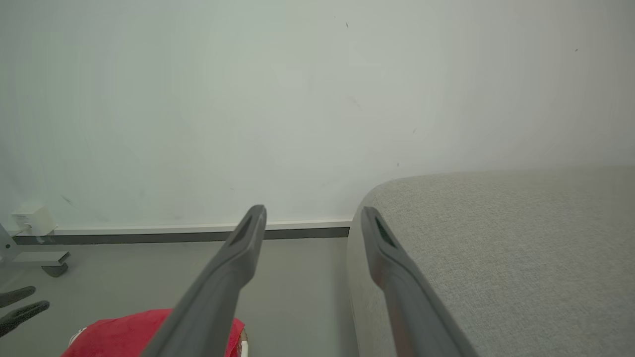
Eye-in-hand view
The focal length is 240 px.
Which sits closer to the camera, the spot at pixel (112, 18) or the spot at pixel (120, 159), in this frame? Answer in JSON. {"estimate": "spot at pixel (112, 18)"}
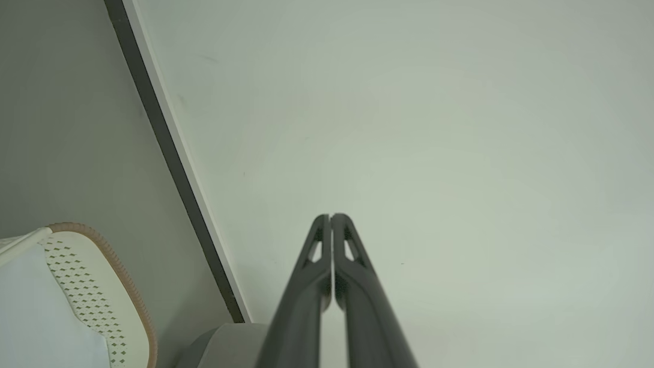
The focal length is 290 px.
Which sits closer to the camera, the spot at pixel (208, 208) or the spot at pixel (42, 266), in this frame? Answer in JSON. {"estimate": "spot at pixel (42, 266)"}
